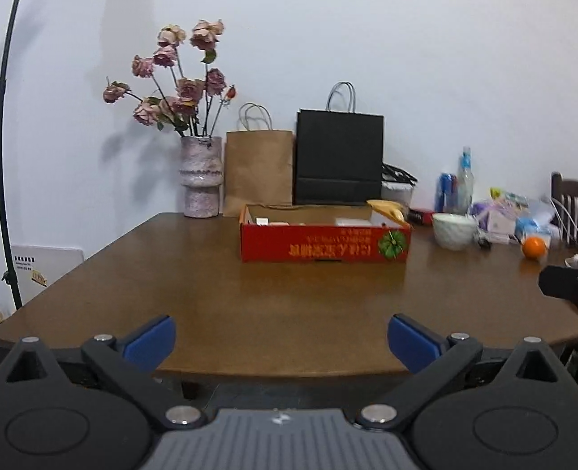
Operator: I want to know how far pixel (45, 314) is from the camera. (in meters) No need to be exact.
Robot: 0.36 m from the camera.
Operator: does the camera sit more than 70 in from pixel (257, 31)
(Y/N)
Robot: N
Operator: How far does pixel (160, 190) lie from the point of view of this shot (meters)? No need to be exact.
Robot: 1.05 m.
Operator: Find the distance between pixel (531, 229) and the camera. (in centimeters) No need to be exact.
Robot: Roughly 80 cm.
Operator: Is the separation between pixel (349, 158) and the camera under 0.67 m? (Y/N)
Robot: N
